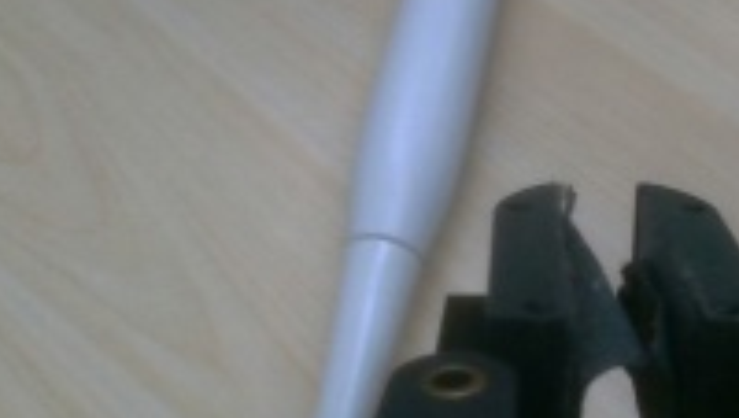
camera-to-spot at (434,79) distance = 7 inches
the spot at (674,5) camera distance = 9 inches
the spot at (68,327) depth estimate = 7 inches
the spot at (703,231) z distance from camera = 3 inches
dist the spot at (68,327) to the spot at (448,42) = 4 inches
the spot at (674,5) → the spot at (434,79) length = 3 inches
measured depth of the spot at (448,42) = 8 inches
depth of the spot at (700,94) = 8 inches
